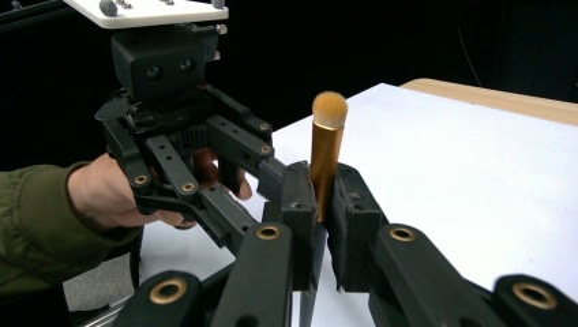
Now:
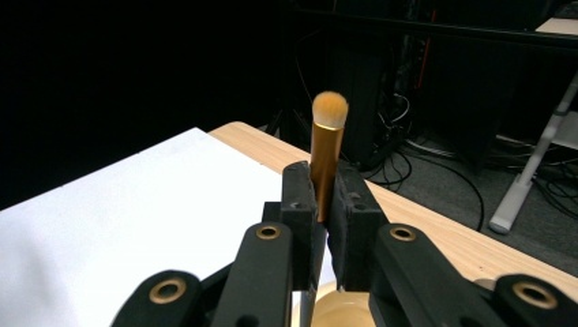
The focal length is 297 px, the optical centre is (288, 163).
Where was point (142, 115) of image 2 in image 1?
[309, 92]
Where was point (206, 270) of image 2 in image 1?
[446, 188]
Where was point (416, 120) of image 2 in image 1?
out of view
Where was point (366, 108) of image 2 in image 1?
[558, 77]
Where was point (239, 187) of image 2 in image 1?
[454, 123]
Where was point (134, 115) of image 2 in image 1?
[303, 92]
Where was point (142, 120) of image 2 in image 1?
[309, 97]
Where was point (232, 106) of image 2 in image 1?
hidden
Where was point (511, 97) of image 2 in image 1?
out of view
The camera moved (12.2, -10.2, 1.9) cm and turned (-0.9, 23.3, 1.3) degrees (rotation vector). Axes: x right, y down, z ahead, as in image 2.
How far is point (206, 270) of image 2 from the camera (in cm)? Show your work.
Match in image 1: (446, 188)
Lens distortion: small
Corrected for the turn = (446, 188) rotated by (0.9, -23.3, -1.3) degrees = (313, 179)
Shift in x = 313 − 206 = 107 px
Pixels from centre = 313 − 288 = 25 px
Depth = (focal length × move right − pixels from centre × move ahead) ÷ shift = (297 × 12.2 − 25 × 1.9) ÷ 107 = (3623.4 − 47.5) ÷ 107 = 3575.9 ÷ 107 = 33.4 cm
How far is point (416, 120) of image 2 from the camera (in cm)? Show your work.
Match in image 1: out of view, so can't triangulate
Depth ≈ 169.3 cm
